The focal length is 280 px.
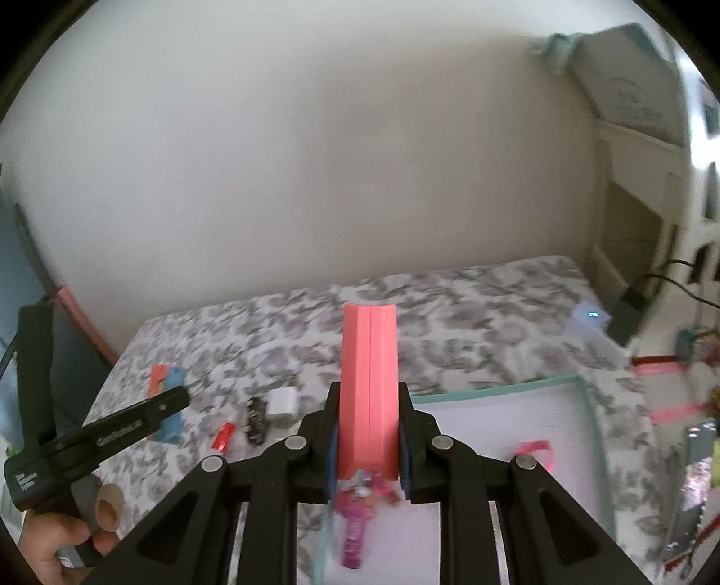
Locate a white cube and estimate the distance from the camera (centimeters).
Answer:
(282, 403), 34.9 centimeters

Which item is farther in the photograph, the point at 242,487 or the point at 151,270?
the point at 151,270

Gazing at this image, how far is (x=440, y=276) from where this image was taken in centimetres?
49.0

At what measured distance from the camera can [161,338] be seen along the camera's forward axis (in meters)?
0.65

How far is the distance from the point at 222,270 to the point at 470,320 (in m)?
0.59

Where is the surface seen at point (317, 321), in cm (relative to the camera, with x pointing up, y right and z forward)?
(-0.7, -8.7, 49.7)

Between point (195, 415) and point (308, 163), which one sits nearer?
point (195, 415)

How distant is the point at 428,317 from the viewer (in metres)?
0.43

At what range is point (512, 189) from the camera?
1.365 feet

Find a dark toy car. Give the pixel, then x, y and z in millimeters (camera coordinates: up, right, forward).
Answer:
(257, 421), at (-140, -145, 335)

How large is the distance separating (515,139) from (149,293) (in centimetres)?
109.9

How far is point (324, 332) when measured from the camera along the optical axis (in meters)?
0.47

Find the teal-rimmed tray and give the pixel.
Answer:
(594, 432)

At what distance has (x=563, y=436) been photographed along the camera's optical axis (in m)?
0.23

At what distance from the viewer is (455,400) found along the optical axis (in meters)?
0.30

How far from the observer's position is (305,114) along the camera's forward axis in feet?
1.25

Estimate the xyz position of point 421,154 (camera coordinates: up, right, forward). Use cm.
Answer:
(27.9, 9.7, 40.8)

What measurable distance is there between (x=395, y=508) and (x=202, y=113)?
72.0cm

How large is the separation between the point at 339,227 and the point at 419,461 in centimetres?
50.5
